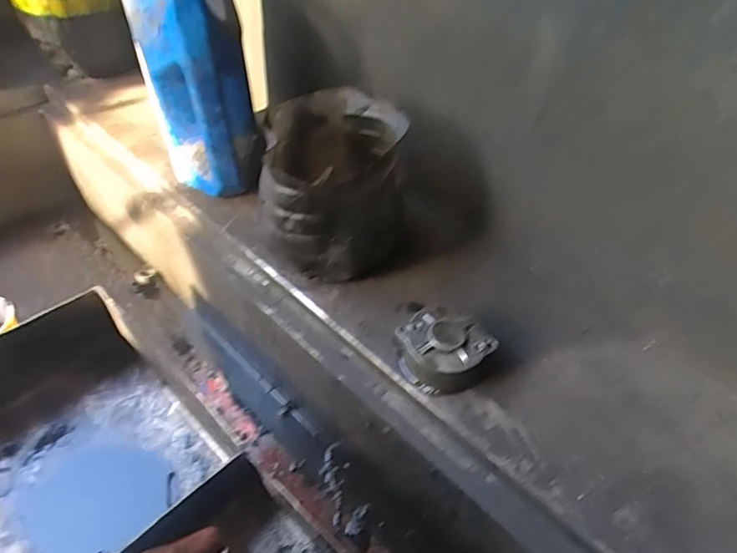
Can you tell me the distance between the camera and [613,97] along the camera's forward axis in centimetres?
46.2

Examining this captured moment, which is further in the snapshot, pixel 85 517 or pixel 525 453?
pixel 85 517

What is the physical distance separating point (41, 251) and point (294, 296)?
1.832 feet

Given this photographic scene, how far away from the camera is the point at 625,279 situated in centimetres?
53.1

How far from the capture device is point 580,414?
487 millimetres

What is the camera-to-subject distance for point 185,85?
0.58 m

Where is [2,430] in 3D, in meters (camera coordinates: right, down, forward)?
(-0.470, 0.198, 0.649)

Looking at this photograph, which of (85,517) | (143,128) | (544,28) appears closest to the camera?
(544,28)

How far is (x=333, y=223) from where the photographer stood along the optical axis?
51.3cm

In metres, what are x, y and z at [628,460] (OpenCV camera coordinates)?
(0.235, 0.167, 0.458)

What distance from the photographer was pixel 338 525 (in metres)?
0.60

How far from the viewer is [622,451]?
18.26 inches

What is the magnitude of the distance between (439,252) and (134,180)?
482 millimetres

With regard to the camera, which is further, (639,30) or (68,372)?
(68,372)

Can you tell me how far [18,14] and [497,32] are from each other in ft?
2.55

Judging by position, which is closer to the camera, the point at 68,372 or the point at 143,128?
the point at 68,372

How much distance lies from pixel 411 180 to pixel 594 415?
1.072ft

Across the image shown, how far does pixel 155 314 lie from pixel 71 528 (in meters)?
0.33

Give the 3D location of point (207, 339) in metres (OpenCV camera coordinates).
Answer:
(-0.243, 0.095, 0.766)

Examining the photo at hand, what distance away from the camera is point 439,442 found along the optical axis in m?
0.49

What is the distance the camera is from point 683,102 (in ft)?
1.39

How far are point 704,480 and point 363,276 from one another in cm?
38.4

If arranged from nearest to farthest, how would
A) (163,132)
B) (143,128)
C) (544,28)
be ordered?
(544,28) → (163,132) → (143,128)
